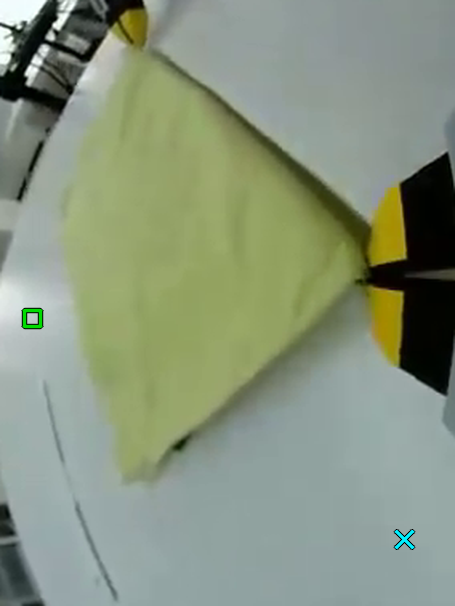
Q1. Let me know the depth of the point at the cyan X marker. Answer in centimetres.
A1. 10.0

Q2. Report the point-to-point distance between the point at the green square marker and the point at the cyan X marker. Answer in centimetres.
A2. 50.4

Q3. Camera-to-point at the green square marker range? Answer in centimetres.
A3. 44.7

